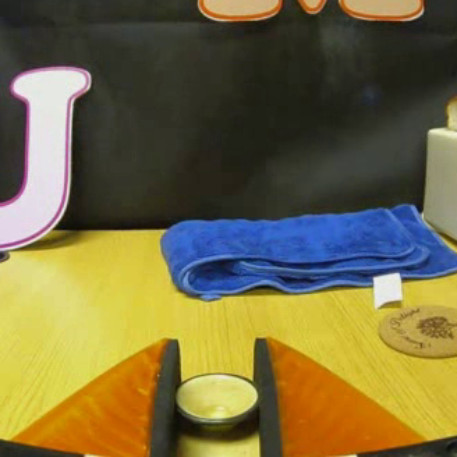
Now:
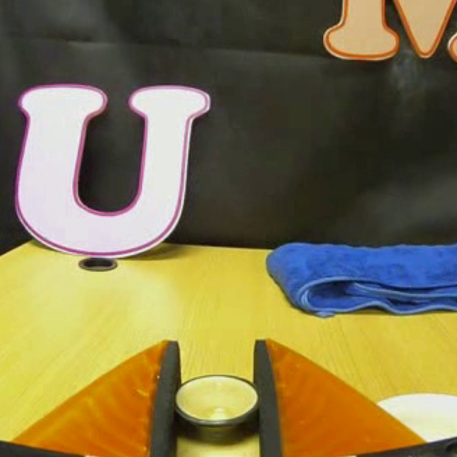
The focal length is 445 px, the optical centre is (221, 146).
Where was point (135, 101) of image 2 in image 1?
[17, 86]
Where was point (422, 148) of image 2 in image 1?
[319, 111]
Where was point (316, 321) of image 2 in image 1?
[201, 305]
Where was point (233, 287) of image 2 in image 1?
[124, 273]
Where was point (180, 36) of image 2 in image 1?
[57, 16]
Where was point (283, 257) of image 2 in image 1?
[173, 236]
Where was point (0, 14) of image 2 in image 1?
out of view
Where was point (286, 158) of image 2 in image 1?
[173, 132]
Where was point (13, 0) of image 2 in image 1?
out of view
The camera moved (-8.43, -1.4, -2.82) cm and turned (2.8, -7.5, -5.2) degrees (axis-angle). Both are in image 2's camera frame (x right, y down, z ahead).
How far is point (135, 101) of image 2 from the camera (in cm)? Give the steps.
Same point in image 1: (17, 86)
Lens distortion: too large to triangulate
Depth ≈ 67.7 cm
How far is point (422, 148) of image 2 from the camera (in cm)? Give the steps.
Same point in image 1: (319, 111)
Lens distortion: too large to triangulate
Depth ≈ 64.9 cm
